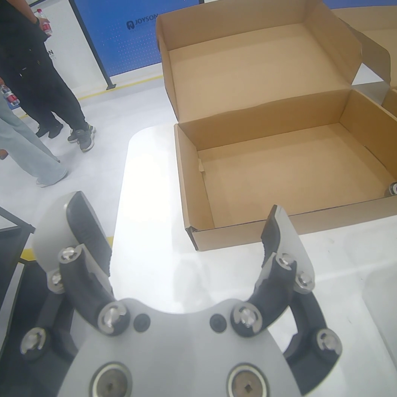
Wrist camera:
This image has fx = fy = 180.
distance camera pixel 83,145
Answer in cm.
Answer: The depth is 161.8 cm.
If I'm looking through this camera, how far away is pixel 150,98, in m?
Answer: It's roughly 2.127 m from the lens.
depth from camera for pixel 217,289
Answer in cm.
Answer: The camera is 22.1 cm from pixel 217,289.
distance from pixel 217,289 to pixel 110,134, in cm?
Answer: About 198.9 cm.
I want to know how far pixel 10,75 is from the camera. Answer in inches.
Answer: 44.1 in.
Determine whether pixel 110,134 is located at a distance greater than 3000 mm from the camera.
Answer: no
